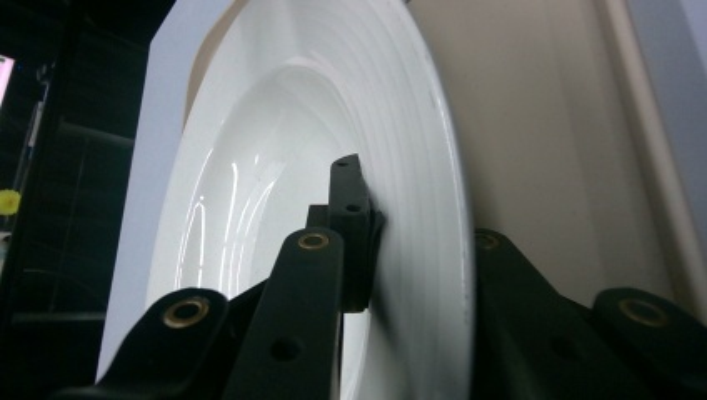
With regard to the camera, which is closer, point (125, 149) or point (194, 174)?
point (194, 174)

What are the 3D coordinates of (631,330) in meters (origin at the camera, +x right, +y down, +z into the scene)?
(0.041, 0.019, 0.053)

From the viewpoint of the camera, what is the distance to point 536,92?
100mm

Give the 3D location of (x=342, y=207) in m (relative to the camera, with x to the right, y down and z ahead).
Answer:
(-0.003, 0.002, 0.088)

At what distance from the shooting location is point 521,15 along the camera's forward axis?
0.107 metres

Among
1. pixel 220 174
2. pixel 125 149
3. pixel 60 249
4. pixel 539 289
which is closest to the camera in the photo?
pixel 539 289

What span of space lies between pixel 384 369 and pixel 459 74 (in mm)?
93

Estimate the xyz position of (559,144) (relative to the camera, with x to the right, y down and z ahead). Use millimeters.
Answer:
(53, -14, 93)

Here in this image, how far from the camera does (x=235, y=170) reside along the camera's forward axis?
0.626ft

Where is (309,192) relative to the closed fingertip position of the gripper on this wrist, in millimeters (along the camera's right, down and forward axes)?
(-30, -5, 53)

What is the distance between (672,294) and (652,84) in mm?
45

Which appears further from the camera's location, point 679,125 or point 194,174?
point 194,174

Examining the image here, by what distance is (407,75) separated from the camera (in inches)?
2.95

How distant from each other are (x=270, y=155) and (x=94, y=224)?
5.741 ft

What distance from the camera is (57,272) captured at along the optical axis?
1.421 meters

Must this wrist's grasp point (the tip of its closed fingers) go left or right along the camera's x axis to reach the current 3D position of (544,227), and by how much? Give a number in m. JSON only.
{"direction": "right", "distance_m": 0.039}

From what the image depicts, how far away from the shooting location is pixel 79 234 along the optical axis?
1507mm

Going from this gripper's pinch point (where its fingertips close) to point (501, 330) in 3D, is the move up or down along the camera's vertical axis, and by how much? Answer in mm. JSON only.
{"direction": "down", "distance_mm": 18}

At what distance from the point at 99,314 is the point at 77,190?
523mm

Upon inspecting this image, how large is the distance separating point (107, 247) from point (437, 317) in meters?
1.863

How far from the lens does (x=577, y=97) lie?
9.1 centimetres

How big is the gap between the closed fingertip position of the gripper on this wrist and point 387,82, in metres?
0.041

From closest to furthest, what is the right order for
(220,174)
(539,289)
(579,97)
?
1. (539,289)
2. (579,97)
3. (220,174)

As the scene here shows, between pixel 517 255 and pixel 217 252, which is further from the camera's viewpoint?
pixel 217 252

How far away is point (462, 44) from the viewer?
12.1 centimetres

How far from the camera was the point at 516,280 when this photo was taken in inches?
2.54
